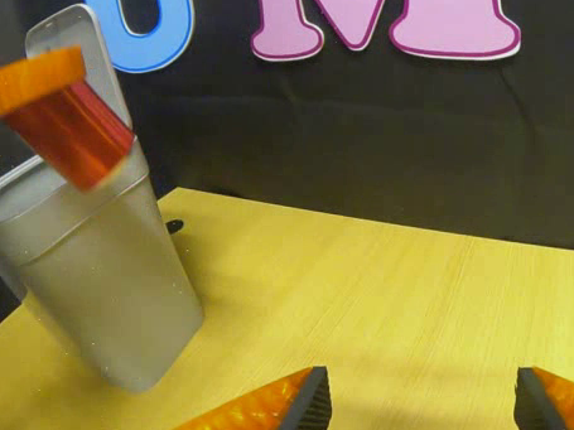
distance from camera to the black cloth wall near x=480, y=130? (in inches) Format: JSON
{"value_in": 18.1}
Who's closer to the camera, the bin near x=95, y=269 or the wooden table near x=416, y=307? Format: JSON
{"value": "bin"}
How far is point x=222, y=201 from where the picture was taken? (in inches) Format: JSON
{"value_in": 34.0}
closest to cam between point x=391, y=260 and point x=567, y=338? Format: JSON
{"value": "point x=567, y=338"}
Estimate how far the wooden table near x=416, y=307 lies from the black cloth wall near x=480, y=130 in the physical scene. (in inches) Format: JSON
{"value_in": 10.9}
whether point x=408, y=323 is farther from the viewer than point x=247, y=42
Format: JSON
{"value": false}
How far off is point x=218, y=356 from whoever took this picture? (in inches) Format: JSON
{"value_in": 19.6}
If I drew a straight line from the bin near x=95, y=269 to point x=567, y=338, how long would it be? (in inches) Format: JSON
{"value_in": 21.7}
